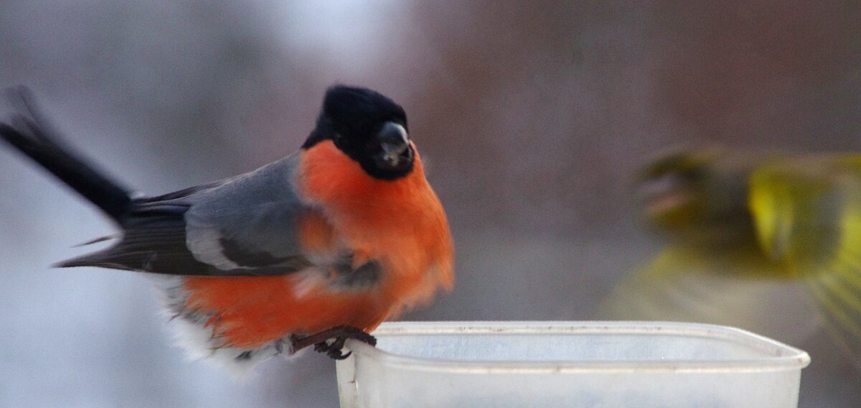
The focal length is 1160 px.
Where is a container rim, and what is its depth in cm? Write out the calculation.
Pixel: (584, 365)
Endpoints: (346, 345), (808, 355)
Size in the image = √((808 - 346)² + (355 - 345)²) = 462 px
Actual size ≈ 14.5 cm
Distance = focal length × actual size / size in the image = 1160 × 14.5 / 462 = 36.4 cm
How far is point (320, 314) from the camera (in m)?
0.42
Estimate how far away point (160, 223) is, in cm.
46.6
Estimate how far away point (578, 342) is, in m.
0.40
